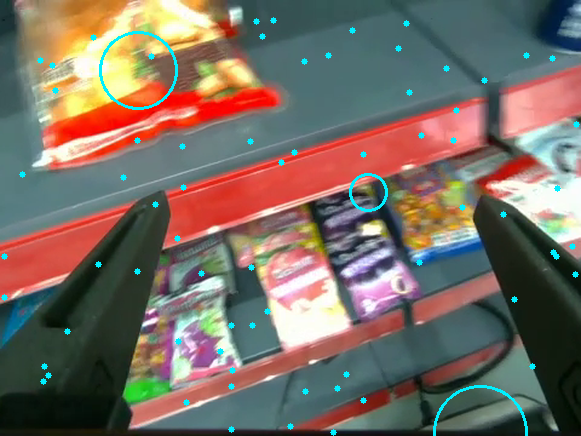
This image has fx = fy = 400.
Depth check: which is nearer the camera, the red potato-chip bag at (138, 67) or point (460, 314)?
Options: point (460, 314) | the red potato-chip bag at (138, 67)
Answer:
the red potato-chip bag at (138, 67)
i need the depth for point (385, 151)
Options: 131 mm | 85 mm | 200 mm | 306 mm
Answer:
306 mm
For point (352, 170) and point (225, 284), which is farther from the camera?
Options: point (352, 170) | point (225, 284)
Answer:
point (225, 284)
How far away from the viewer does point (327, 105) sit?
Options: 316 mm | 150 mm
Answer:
316 mm
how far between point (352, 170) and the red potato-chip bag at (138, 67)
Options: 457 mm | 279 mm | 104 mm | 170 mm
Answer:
170 mm
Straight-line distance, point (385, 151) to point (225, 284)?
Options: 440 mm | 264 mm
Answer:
440 mm
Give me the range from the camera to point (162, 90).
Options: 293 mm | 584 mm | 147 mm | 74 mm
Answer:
293 mm
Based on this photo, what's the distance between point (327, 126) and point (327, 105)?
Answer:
26 mm.
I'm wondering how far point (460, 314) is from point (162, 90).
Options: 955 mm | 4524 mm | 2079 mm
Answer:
955 mm
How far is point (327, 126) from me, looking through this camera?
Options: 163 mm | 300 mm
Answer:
300 mm
